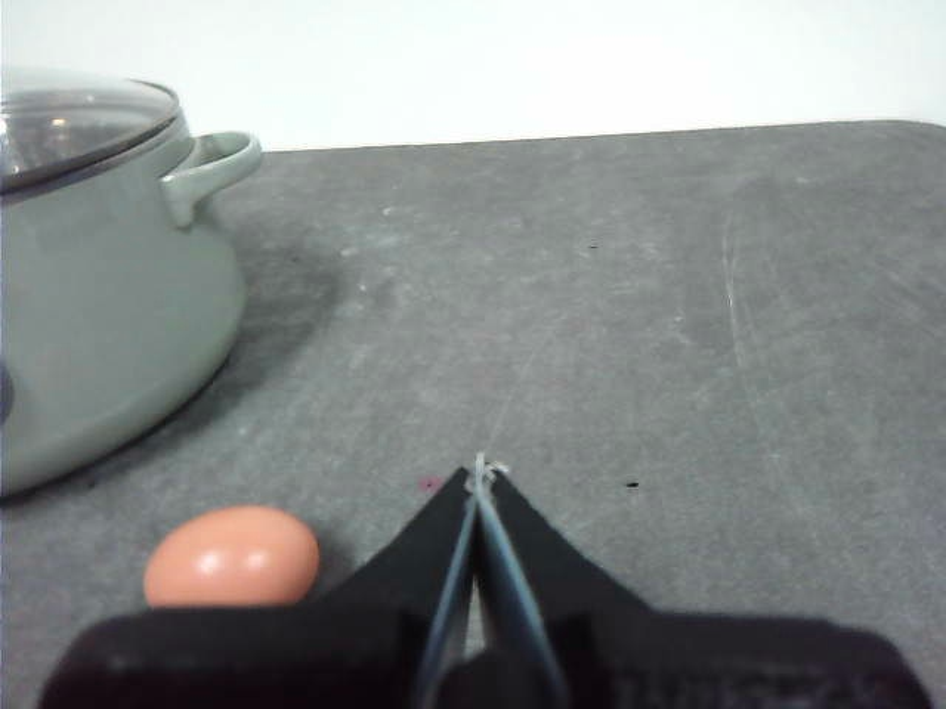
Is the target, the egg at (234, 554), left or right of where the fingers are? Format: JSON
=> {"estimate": "left"}
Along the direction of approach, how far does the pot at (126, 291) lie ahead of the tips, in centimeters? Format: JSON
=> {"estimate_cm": 17.2}
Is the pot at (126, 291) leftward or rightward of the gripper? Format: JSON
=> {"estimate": "left"}
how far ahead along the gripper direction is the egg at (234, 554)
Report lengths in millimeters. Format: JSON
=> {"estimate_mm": 83}
